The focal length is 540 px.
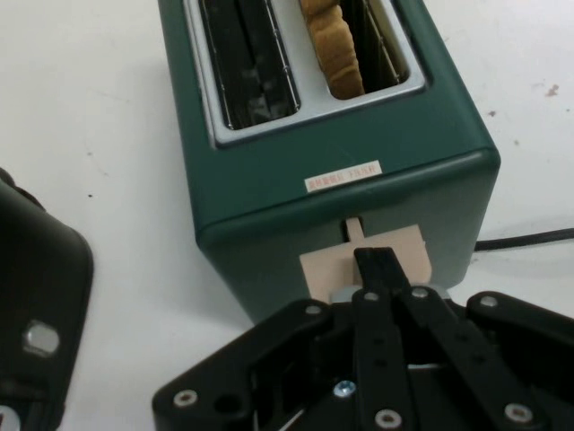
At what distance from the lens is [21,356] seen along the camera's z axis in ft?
1.051

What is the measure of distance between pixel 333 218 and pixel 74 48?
402 millimetres

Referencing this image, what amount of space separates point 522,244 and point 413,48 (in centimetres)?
17.5

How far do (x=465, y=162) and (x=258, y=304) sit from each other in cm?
13.0

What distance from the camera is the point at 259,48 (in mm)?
361

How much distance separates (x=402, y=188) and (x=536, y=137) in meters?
0.227

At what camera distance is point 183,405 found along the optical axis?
106mm

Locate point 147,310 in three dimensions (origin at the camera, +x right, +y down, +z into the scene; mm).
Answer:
(-98, 67, 381)

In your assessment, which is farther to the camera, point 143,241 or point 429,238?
point 143,241

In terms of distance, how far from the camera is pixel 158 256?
399mm

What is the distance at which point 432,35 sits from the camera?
24.8cm

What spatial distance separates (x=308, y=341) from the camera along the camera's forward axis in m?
0.137

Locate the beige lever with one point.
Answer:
(338, 266)

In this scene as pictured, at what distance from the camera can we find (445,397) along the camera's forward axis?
110 millimetres

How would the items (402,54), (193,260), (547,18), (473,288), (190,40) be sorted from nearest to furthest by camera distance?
(402,54), (190,40), (473,288), (193,260), (547,18)

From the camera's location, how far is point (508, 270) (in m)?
0.355

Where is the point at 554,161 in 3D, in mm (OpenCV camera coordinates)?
(187, -38, 383)

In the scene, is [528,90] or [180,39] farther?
[528,90]
